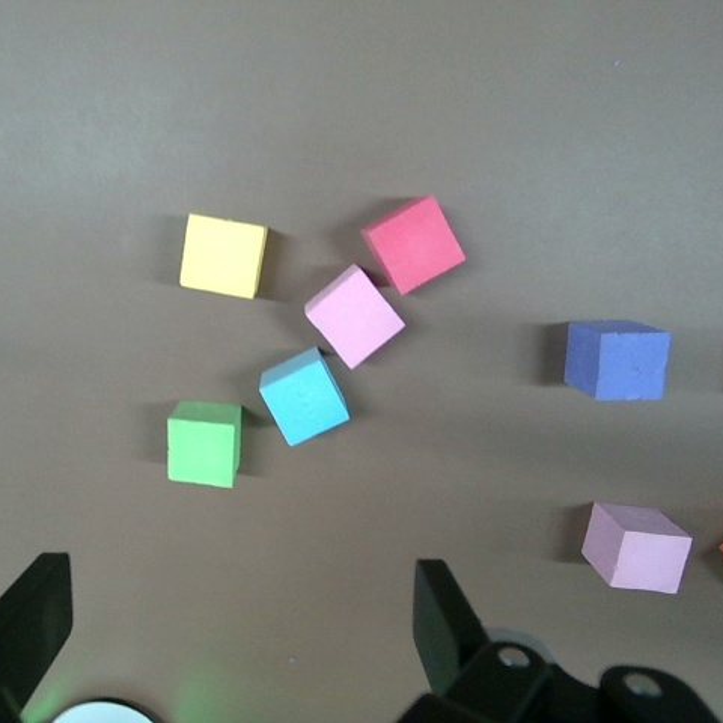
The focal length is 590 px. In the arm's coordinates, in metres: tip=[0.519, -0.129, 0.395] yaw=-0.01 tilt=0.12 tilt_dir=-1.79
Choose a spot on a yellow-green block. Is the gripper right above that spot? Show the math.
Yellow-green block: at (204, 428)
Where the gripper would land: (280, 346)
Error right in the image: about -0.066 m
Error up in the image: about -0.062 m
Image right, in the arm's axes = (cos(yaw), sin(yaw)) = (cos(-0.01), sin(-0.01)) = (1.000, -0.010)
Image up, in the arm's axes = (-sin(yaw), cos(yaw)) = (0.010, 1.000)
Move = error right * image right + error up * image up = -0.066 * (1.000, -0.010) + (-0.062) * (0.010, 1.000) = (-0.067, -0.061) m
New position = tip + move = (0.519, -0.129) + (-0.067, -0.061) = (0.452, -0.190) m
Distance to move = sqrt((-0.067)^2 + (-0.061)^2) = 0.091 m
Lined up (within 0.02 m)? 0.091 >= 0.02, so no
